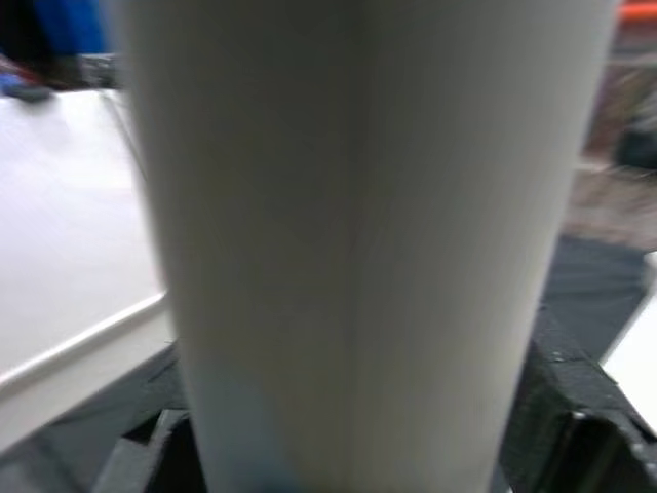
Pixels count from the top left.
quick check: the point at 615,388 or the point at 448,172 closer to cam? Return JSON.
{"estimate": "point at 448,172"}

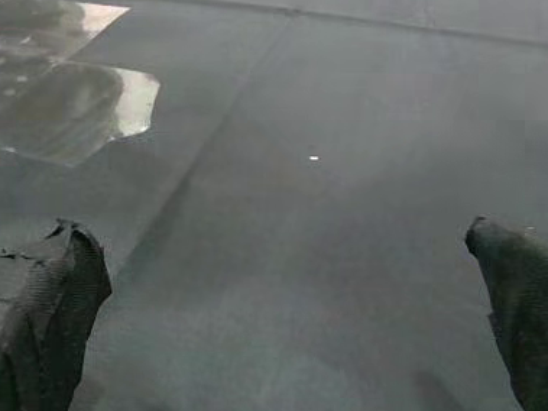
quick check: the point at 370,122 or the point at 210,363 closer to cam? Return JSON.
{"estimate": "point at 210,363"}

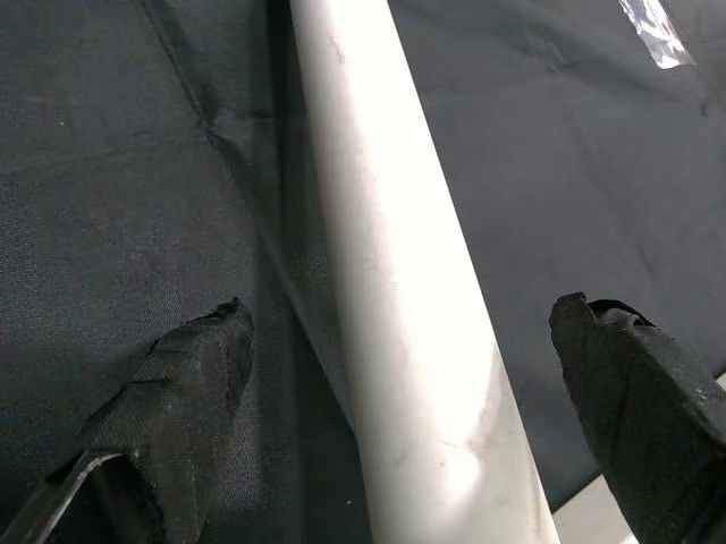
quick check: the point at 203,368 or the point at 55,83 closer to cam? Return JSON.
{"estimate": "point at 203,368"}

